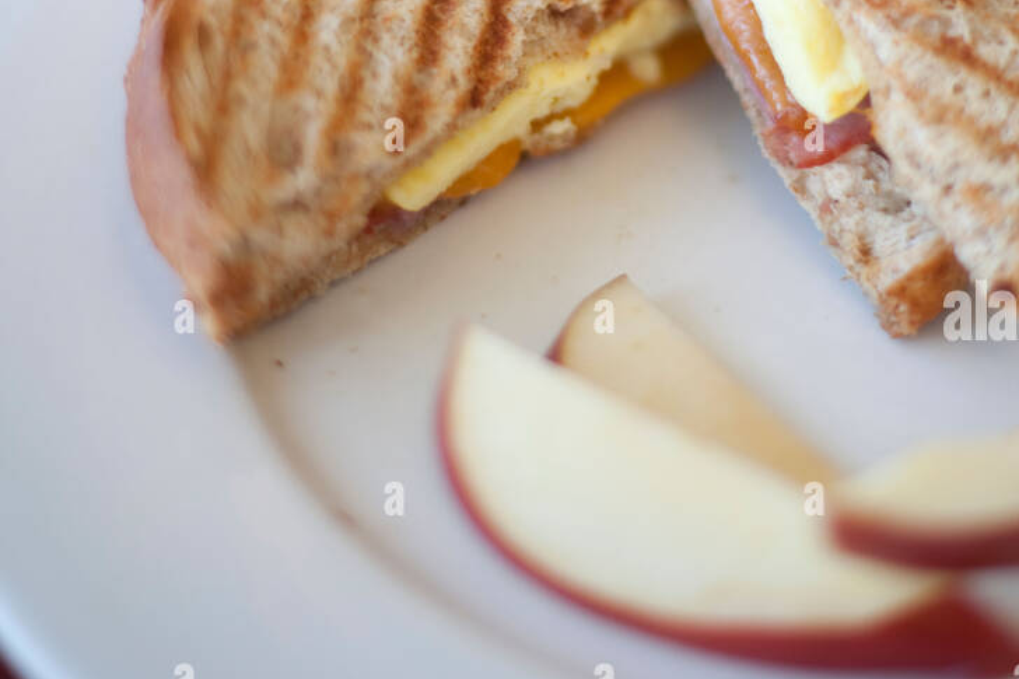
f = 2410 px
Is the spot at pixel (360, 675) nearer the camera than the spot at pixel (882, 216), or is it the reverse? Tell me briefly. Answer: Should be the spot at pixel (360, 675).
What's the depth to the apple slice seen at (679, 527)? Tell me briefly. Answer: 26.0cm.
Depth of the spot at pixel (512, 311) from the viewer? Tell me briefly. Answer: It's about 29.4cm away.
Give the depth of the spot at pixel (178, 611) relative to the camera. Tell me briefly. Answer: 25.4cm or so.
